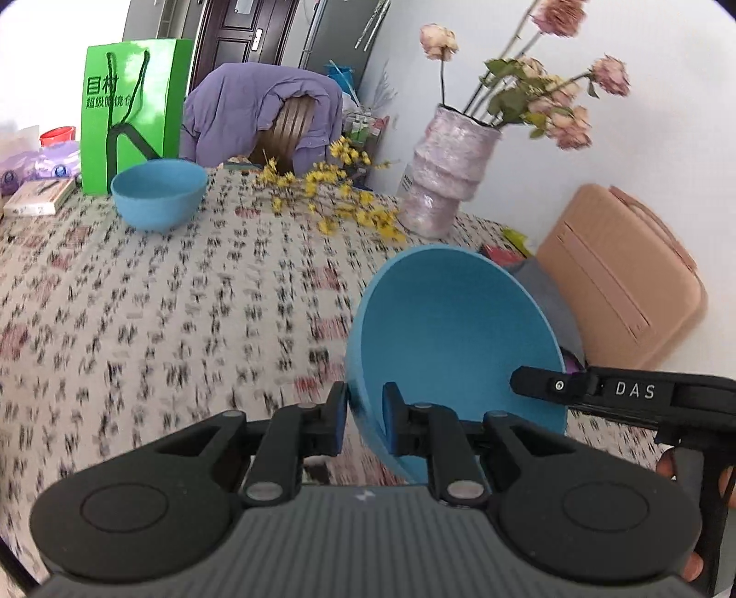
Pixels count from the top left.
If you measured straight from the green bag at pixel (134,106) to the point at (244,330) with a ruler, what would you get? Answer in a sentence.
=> The distance from the green bag at pixel (134,106) to the point at (244,330) is 0.409 m.
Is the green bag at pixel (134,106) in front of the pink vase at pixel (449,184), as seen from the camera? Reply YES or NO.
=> YES
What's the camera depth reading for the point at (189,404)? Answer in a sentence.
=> The depth of the point at (189,404) is 0.270 m.
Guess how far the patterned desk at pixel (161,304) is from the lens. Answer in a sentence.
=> The camera sees the patterned desk at pixel (161,304) at a depth of 0.337 m.
